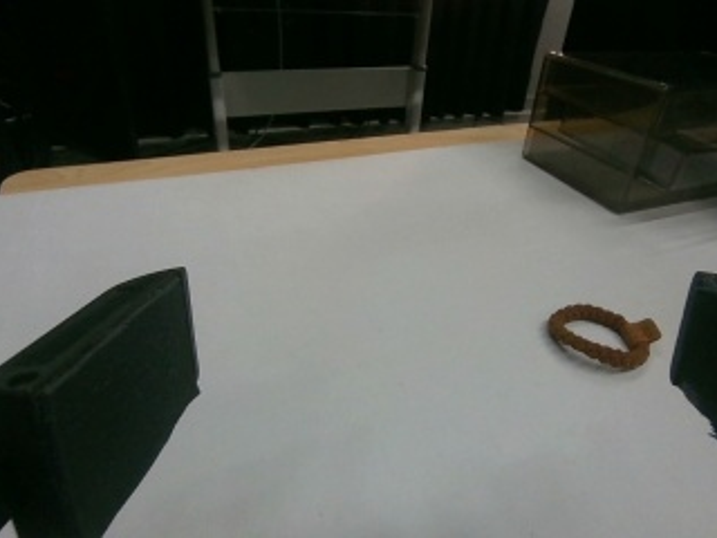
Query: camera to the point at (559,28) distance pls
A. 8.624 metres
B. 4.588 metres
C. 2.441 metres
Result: C
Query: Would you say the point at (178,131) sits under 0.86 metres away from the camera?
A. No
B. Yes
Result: A
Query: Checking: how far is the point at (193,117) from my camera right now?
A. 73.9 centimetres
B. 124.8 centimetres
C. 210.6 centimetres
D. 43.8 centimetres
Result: C
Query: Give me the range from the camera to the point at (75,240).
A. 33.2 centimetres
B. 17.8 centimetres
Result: A
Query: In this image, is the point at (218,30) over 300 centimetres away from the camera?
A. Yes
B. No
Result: B
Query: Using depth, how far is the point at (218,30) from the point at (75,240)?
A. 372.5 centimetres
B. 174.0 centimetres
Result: B
